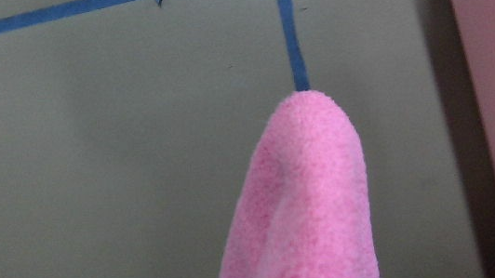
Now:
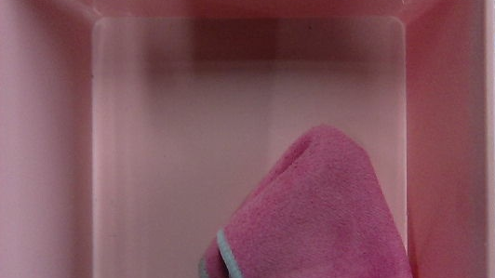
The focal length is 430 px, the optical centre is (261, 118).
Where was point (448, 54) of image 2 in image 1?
out of view
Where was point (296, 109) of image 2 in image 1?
out of view
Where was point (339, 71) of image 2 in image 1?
out of view
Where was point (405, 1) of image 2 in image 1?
out of view
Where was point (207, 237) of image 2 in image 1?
out of view
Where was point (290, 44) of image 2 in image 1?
out of view
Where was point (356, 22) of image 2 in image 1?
out of view
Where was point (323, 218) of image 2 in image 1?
out of view
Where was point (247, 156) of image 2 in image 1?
out of view
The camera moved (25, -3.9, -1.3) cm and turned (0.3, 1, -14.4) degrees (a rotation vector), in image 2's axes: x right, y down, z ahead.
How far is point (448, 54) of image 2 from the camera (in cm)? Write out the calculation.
In image 1: out of view, so can't triangulate
Depth by eye ≈ 24.3 cm
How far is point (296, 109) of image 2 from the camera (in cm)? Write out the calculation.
In image 1: out of view, so can't triangulate
Depth by eye ≈ 30.5 cm
